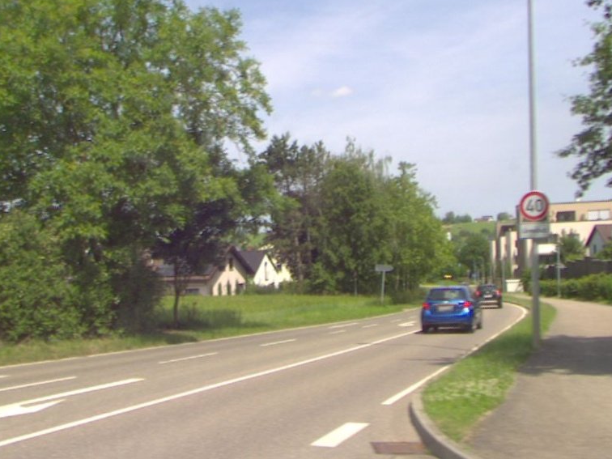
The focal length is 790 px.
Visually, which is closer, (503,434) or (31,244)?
(503,434)

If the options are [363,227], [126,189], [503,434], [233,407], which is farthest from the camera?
[363,227]

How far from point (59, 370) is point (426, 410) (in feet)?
28.5

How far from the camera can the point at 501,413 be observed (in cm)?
875

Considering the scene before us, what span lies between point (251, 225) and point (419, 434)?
70.4 feet

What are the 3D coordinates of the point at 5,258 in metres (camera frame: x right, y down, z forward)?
(-7.19, 0.66, 18.34)

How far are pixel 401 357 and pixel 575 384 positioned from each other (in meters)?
6.89

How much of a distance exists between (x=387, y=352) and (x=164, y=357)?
5.34 m

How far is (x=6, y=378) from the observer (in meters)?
13.6

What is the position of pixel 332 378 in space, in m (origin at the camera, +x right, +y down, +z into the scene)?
(0.43, 2.47, 13.71)

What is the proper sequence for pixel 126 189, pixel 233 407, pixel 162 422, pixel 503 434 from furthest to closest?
pixel 126 189, pixel 233 407, pixel 162 422, pixel 503 434

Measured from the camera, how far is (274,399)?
10973mm

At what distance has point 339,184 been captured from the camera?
233 feet

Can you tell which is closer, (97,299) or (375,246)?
(97,299)

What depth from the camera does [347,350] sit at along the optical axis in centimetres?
2030

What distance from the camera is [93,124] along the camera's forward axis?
23.7 metres

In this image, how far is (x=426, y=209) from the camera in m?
78.0

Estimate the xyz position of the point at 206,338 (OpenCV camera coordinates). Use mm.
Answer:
(-3291, 3446, 25821)

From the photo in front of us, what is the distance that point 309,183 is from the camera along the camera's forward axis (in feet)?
241

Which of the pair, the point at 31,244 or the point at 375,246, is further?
the point at 375,246

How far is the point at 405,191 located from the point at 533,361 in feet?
200

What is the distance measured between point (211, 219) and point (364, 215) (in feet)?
138

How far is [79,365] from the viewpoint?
1619 centimetres
